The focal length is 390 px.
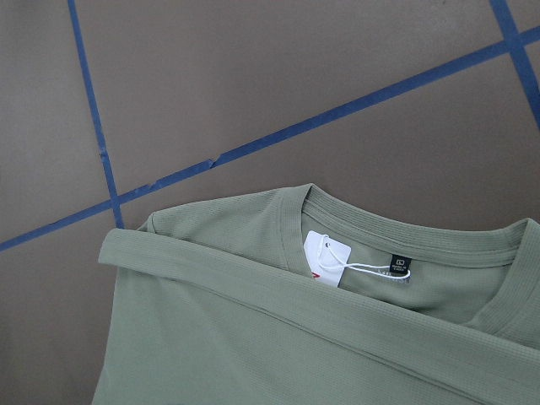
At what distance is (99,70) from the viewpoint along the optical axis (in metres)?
0.439

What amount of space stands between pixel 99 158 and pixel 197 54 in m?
0.159

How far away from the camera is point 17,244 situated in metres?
0.476

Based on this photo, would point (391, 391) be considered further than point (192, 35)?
No

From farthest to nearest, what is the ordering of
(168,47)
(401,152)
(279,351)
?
(168,47) → (279,351) → (401,152)

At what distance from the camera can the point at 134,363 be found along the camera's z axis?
0.401 m

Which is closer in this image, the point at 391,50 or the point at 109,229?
the point at 391,50

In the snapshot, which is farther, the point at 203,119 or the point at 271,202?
the point at 203,119

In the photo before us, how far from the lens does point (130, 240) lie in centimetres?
39.7

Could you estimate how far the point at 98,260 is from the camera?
0.425 m

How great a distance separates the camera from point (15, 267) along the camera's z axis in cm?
47.6

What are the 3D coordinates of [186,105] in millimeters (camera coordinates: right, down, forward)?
(-85, -96, 391)

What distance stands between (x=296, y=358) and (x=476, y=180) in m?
0.204

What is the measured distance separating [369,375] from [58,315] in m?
0.348

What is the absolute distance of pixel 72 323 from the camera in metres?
0.437

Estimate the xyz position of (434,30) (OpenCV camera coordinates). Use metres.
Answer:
(0.129, -0.135, 0.309)

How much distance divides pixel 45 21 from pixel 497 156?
0.518m

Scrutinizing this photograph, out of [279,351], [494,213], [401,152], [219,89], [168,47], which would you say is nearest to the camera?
[494,213]

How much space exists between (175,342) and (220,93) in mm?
248

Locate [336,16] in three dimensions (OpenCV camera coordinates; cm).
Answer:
(5.7, -16.1, 33.9)

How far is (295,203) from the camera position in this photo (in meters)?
0.340

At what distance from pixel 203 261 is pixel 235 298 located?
4.6 centimetres

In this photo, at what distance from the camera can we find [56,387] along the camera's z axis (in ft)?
1.449
